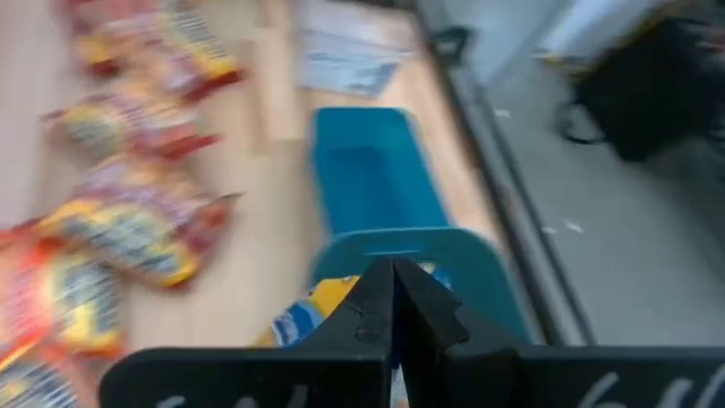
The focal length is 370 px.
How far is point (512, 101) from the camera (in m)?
2.05
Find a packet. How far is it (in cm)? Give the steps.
Position in the image: (139, 214)
Edge pixels: (114, 266), (162, 159)
Span in the image = √((162 - 114)² + (266 - 159)²) = 117 px
Physical span ≈ 10.3 cm
Depth = focal length × physical span / span in the image = 370 × 10.3 / 117 = 32.6 cm
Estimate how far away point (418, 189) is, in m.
0.44
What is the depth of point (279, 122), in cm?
47.4
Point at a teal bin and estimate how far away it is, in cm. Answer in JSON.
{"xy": [449, 247], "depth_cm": 34.7}
